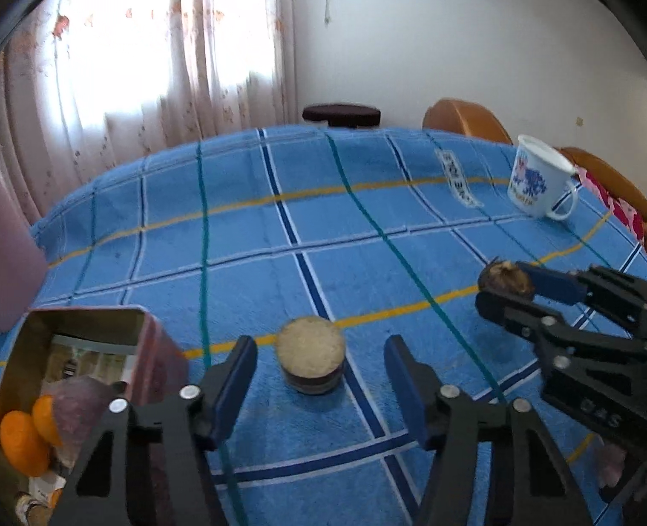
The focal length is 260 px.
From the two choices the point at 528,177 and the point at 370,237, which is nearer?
the point at 370,237

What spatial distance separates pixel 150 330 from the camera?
102 mm

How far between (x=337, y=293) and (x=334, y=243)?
0.053 m

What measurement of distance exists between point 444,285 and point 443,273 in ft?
0.041

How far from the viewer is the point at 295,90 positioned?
74.74 inches

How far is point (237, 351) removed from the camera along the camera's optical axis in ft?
0.323

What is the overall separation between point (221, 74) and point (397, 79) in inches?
58.49

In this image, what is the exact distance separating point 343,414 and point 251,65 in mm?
2015

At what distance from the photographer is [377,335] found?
15.3cm

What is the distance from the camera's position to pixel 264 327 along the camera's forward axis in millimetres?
157

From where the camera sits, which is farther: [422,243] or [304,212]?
[304,212]

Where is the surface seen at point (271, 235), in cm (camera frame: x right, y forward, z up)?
(-4.5, 22.4, 2.4)

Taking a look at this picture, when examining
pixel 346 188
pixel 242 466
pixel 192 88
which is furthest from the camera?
pixel 192 88

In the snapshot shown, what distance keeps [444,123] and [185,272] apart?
5.044ft

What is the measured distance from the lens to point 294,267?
7.67 inches

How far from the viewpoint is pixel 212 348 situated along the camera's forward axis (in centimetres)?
14.3

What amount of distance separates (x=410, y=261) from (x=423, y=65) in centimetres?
237.0

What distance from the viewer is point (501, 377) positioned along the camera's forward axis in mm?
123

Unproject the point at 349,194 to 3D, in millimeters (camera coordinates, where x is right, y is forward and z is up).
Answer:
(29, 275, 75)

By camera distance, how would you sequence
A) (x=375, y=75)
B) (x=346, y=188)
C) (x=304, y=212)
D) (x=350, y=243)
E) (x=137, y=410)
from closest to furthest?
(x=137, y=410) < (x=350, y=243) < (x=304, y=212) < (x=346, y=188) < (x=375, y=75)

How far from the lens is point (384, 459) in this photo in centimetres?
9.7

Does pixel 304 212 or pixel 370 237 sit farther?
pixel 304 212

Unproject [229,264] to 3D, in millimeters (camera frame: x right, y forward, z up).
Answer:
(-75, 199, -1)
